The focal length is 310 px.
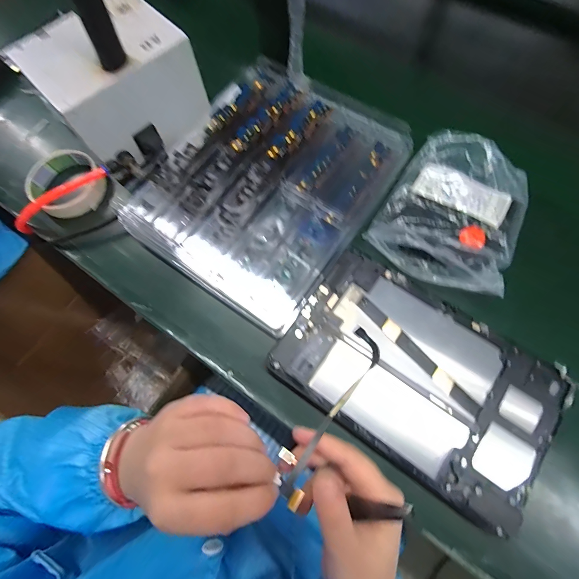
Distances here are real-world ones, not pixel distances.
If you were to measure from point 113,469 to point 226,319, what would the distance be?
6.23 inches

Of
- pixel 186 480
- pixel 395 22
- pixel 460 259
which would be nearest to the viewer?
pixel 186 480

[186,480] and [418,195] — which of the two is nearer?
[186,480]

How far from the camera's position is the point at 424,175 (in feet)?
1.166

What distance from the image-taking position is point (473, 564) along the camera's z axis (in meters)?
0.264

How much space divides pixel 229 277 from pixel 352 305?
13.1cm

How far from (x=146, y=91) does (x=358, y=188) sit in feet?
0.827

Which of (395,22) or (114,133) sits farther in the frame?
(395,22)

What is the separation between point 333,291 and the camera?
314 millimetres

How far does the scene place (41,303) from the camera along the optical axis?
710 millimetres

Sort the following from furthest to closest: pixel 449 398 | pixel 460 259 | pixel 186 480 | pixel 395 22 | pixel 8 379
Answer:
pixel 395 22, pixel 8 379, pixel 460 259, pixel 449 398, pixel 186 480

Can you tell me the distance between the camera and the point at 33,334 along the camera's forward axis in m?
0.730

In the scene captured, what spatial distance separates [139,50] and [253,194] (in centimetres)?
18.4

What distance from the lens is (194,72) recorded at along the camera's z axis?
1.217 feet

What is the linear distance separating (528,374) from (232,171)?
13.87 inches

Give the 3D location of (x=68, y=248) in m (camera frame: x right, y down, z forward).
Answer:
(-0.267, -0.049, 0.379)

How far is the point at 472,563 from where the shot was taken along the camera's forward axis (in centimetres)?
26.5

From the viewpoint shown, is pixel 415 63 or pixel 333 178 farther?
pixel 415 63

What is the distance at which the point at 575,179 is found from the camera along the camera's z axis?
0.843 m

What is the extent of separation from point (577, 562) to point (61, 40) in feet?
2.348

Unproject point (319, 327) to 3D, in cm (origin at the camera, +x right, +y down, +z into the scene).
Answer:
(2.9, 3.7, 30.4)

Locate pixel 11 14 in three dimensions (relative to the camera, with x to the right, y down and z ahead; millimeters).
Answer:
(-522, -517, 589)

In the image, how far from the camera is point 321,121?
366 millimetres
